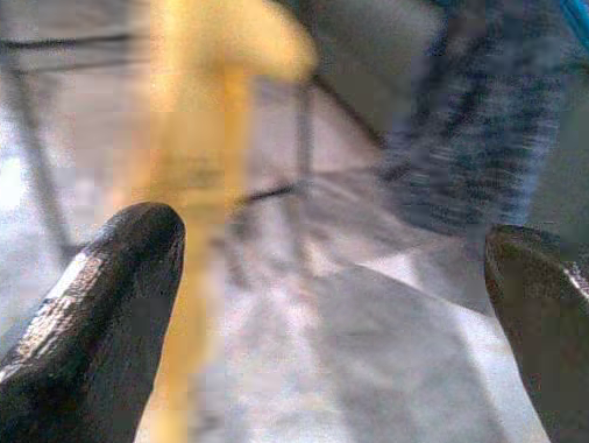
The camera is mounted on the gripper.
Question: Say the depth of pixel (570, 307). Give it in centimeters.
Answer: 7.1cm

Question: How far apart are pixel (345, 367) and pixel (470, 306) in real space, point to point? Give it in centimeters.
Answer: 36.8cm

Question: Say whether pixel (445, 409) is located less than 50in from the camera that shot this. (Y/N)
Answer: Y

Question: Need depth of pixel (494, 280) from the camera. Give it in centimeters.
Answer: 9.6cm

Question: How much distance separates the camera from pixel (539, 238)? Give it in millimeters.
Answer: 88mm

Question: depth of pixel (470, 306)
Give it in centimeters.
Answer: 108.8cm

